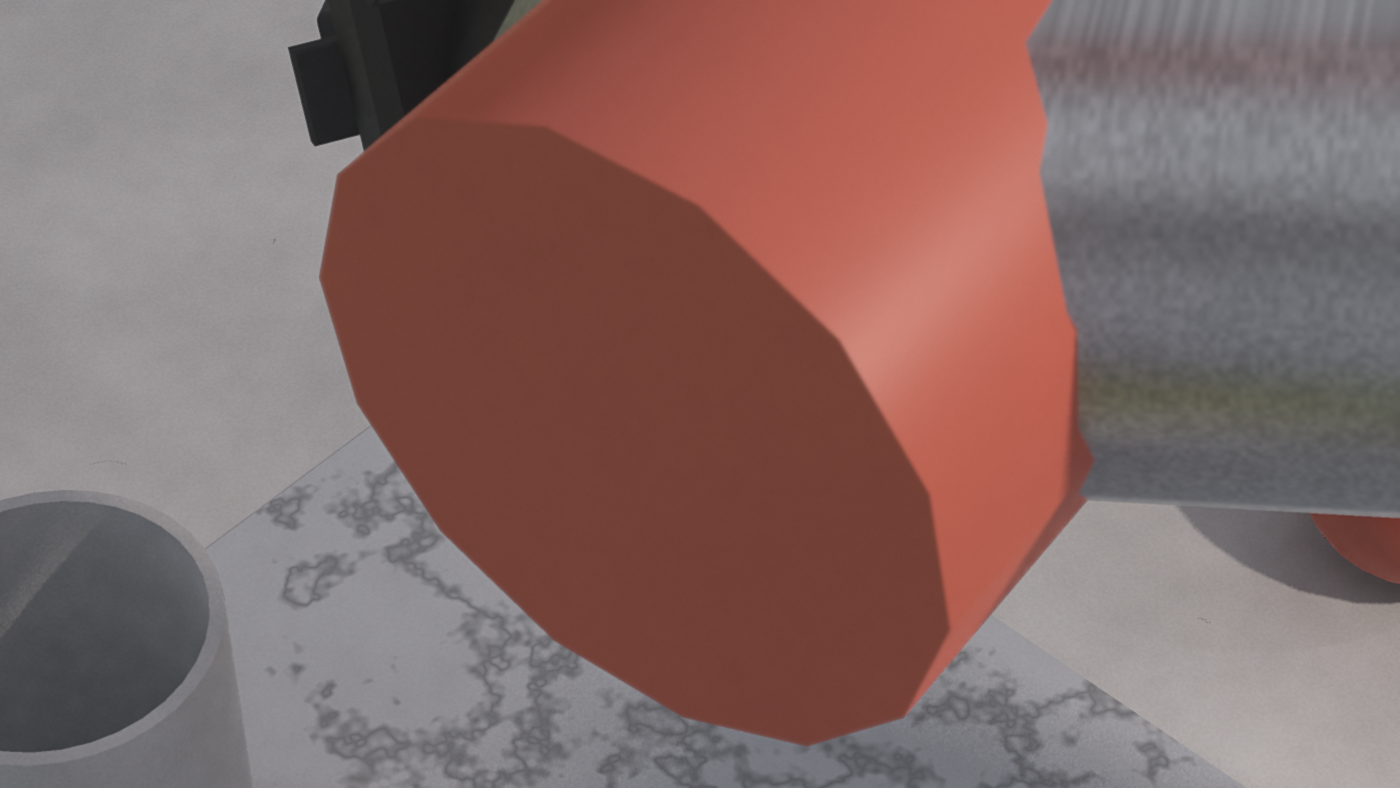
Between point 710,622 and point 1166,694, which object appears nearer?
point 710,622

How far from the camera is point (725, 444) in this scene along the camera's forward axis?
391 mm

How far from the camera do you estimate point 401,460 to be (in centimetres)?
44.1

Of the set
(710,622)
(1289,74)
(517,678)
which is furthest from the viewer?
(517,678)

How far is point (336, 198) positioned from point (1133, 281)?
10.5 centimetres

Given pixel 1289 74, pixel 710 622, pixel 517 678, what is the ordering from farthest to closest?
pixel 517 678
pixel 710 622
pixel 1289 74

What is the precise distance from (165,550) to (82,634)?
4.2cm

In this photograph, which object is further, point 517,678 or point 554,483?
point 517,678

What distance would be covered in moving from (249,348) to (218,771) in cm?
18.4

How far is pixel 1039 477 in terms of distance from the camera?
0.394 metres

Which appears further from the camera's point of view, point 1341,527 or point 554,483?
point 1341,527

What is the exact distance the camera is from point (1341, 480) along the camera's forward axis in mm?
397

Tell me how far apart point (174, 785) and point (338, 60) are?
14.9 cm

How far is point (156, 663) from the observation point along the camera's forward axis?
667 millimetres

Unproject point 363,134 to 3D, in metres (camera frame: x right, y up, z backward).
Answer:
(-0.060, 0.047, -0.561)

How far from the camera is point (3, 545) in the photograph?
637 millimetres

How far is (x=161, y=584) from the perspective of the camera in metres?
0.644

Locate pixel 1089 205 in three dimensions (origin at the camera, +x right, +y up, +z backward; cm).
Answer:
(4.8, 2.3, -38.7)

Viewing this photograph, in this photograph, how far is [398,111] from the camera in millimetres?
533

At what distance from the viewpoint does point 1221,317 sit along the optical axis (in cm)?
38.3

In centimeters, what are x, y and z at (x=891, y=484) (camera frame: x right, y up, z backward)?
(2.3, -1.1, -37.5)

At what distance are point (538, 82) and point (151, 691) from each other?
325 mm

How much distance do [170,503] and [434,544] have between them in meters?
0.065
